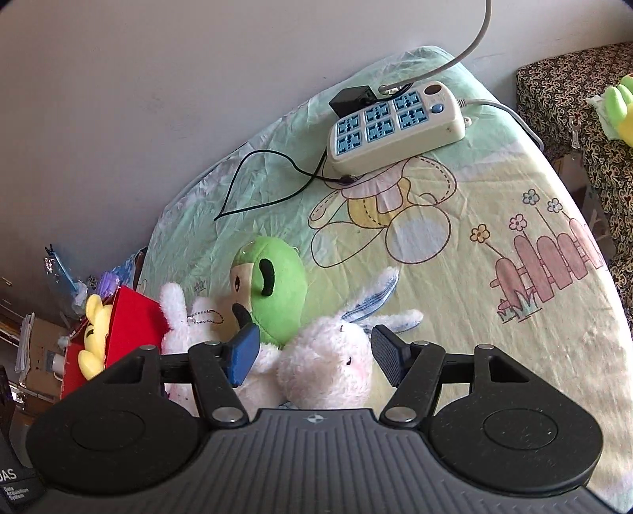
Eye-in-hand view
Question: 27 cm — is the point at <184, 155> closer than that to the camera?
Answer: no

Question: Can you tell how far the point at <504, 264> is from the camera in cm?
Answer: 20.0 cm

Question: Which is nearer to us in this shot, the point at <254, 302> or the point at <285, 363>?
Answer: the point at <285, 363>

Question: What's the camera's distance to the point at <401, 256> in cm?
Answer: 26.0 cm

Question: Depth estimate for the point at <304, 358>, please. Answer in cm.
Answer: 17.6 cm

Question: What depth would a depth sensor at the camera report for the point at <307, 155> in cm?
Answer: 42.6 cm

